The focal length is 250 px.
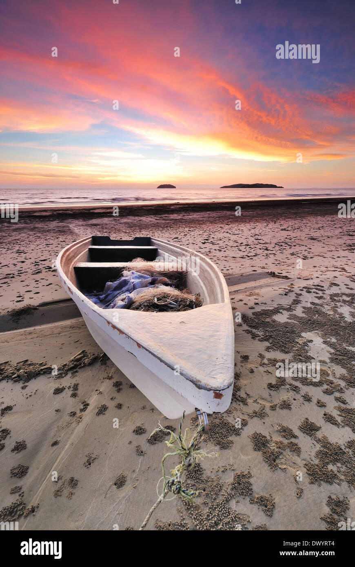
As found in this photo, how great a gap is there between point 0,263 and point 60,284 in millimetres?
3072

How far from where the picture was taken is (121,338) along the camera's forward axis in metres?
2.15

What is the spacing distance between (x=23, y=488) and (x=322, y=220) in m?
19.9

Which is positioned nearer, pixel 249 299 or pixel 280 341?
pixel 280 341

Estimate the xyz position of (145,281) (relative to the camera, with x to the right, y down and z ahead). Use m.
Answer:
(-0.56, -0.04, 4.34)

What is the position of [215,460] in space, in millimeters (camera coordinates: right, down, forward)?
(339, 1588, 2230)

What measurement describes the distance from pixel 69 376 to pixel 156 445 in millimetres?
1542

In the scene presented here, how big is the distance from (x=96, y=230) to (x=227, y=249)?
813 cm

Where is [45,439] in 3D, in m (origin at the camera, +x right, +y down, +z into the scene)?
(-1.31, 1.55, 2.47)

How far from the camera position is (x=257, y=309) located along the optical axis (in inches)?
191

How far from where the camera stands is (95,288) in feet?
17.9

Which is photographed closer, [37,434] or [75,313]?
[37,434]

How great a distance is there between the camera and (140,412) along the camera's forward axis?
2707 mm

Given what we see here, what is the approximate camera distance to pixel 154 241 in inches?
293

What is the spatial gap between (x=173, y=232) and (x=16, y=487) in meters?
12.3

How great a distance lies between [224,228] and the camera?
14.4 m

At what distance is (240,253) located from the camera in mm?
8898

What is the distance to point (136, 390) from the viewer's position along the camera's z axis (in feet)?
9.78

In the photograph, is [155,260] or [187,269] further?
[155,260]

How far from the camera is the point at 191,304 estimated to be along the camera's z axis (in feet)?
11.3

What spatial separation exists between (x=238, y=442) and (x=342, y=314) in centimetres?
338
